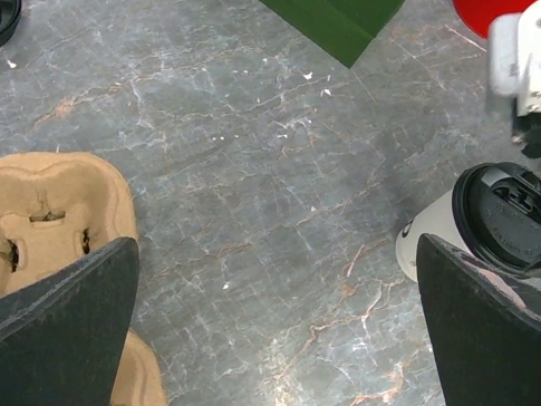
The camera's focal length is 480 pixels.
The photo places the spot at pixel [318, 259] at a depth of 42 centimeters.
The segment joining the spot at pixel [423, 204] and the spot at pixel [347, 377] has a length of 18 centimeters.
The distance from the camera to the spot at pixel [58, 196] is 32 centimeters.
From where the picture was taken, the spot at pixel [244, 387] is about 37 centimeters away.
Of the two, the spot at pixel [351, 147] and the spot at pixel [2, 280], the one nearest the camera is the spot at pixel [2, 280].
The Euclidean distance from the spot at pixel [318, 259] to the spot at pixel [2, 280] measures 24 centimeters.
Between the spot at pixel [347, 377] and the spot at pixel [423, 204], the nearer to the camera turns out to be the spot at pixel [347, 377].
